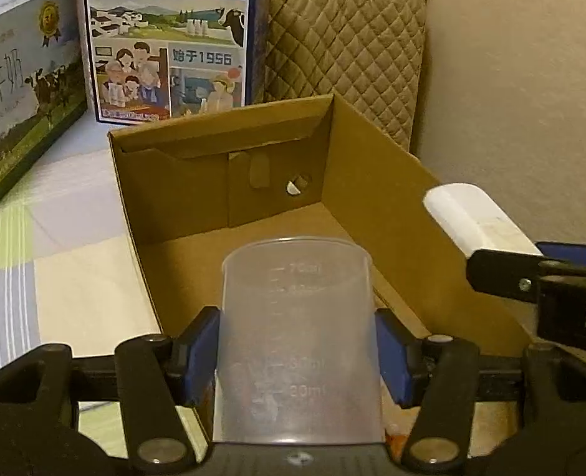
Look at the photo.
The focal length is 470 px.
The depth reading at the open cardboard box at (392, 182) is 376 mm.
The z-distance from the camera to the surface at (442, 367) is 89 mm.
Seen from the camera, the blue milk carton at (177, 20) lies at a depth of 493 mm.
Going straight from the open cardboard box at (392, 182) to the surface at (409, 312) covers 114 mm.
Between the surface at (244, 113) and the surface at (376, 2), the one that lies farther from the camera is the surface at (376, 2).
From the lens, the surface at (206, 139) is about 385 mm away.
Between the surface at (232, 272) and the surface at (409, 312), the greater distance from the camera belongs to the surface at (409, 312).
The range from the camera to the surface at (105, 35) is 514 mm.
